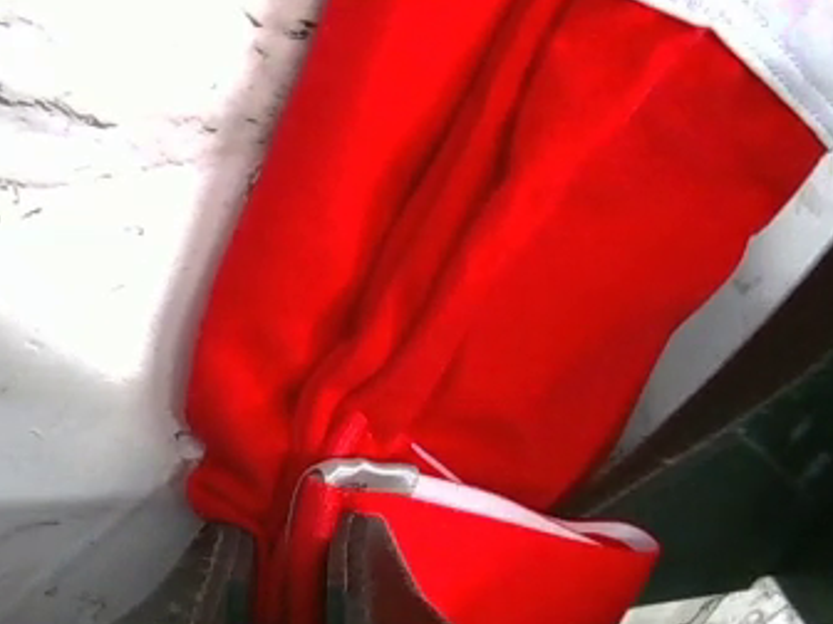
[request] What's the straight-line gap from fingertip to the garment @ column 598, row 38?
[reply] 8.6 cm
